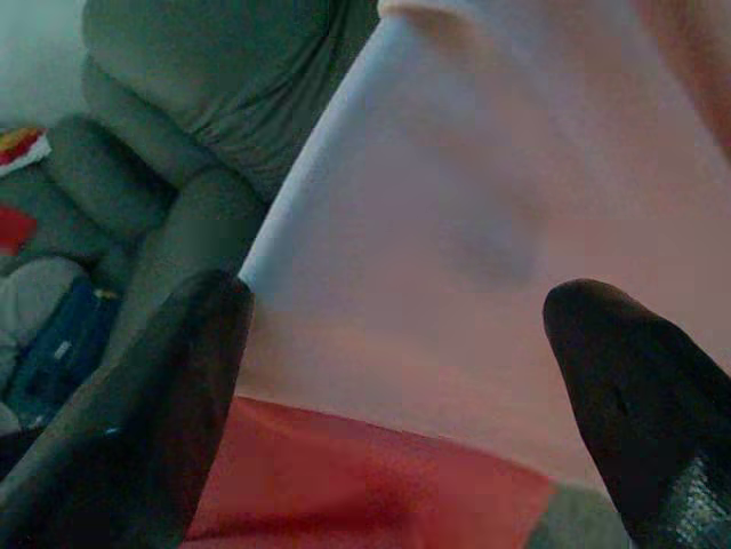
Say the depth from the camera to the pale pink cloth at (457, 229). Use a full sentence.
The camera depth at the pale pink cloth at (457, 229) is 11.0 centimetres.
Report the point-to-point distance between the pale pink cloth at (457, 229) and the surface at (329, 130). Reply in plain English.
Straight-line distance, the pale pink cloth at (457, 229) to the surface at (329, 130): 3.9 centimetres.
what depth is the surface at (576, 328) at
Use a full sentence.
The surface at (576, 328) appears at a camera distance of 8.6 centimetres.
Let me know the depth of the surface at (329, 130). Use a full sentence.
The camera is separated from the surface at (329, 130) by 8.9 centimetres.
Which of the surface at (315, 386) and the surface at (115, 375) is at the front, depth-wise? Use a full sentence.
In the comparison between the surface at (315, 386) and the surface at (115, 375), the closer to the camera is the surface at (115, 375).
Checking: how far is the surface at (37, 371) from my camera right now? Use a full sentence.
By my estimate, the surface at (37, 371) is 93.4 centimetres from the camera.
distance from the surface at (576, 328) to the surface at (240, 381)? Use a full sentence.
As the crow flies, the surface at (576, 328) to the surface at (240, 381) is 7.1 centimetres.
